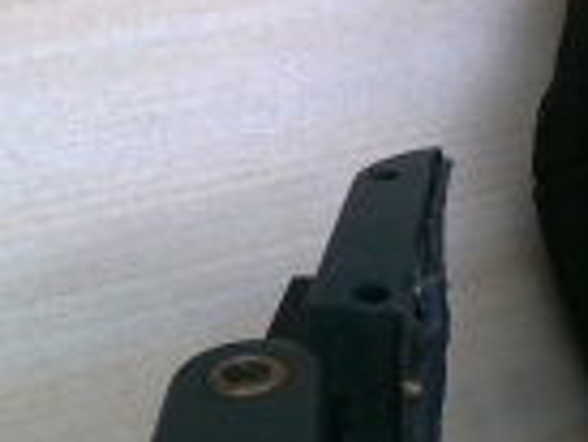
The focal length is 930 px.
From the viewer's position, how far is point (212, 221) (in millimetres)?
150

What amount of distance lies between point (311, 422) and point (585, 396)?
0.309 ft

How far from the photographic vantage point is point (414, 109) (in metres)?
0.162

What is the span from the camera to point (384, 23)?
167mm

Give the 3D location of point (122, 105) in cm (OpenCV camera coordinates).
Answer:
(-2.6, -1.8, 15.5)

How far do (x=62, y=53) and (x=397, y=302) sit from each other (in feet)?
0.319

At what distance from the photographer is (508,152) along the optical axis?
0.162 meters

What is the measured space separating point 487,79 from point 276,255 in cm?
5.1

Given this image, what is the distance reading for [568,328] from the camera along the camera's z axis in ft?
0.498

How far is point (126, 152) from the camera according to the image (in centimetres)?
15.2

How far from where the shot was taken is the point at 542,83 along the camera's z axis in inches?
6.61

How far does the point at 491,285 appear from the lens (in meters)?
0.153

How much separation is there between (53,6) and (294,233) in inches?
2.11

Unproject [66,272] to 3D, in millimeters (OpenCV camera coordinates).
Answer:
(-32, 7, 145)

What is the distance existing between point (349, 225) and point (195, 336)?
5.9 centimetres

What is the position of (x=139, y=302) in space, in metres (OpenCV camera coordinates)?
(-0.022, 0.012, 0.145)

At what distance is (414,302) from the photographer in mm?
81
